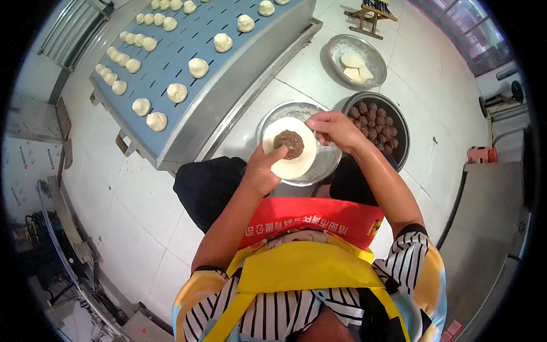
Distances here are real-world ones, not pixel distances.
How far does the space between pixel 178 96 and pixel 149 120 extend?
0.410 feet

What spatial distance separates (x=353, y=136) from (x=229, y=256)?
357 mm

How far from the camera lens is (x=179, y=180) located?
0.44 meters

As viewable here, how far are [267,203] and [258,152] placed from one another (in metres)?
0.22

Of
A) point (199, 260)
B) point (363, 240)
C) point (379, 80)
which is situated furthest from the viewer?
point (379, 80)

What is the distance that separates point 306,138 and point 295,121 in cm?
4.1

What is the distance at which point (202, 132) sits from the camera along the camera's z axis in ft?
2.06

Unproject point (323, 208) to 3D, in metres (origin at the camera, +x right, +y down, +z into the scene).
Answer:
(0.159, 0.113, 0.479)

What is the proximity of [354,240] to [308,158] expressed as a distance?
0.31 metres

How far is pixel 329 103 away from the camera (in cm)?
85.0

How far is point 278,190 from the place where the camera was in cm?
81.6

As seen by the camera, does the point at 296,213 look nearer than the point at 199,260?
No

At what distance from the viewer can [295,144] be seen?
12.35 inches

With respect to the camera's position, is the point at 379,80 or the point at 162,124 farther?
the point at 379,80

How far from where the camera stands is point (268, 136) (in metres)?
0.34

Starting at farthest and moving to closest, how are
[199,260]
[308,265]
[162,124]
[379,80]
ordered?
[379,80] → [162,124] → [199,260] → [308,265]

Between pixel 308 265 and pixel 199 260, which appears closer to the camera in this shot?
pixel 308 265

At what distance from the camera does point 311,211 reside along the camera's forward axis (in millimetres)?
498

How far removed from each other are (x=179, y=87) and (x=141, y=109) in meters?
0.18

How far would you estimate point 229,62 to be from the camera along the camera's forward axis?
47.3cm

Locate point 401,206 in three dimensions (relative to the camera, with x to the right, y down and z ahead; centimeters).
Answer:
(27.2, 7.6, 27.5)

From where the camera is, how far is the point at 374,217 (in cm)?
43.8

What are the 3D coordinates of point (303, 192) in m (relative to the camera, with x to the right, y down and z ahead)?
(0.162, 0.106, 0.790)
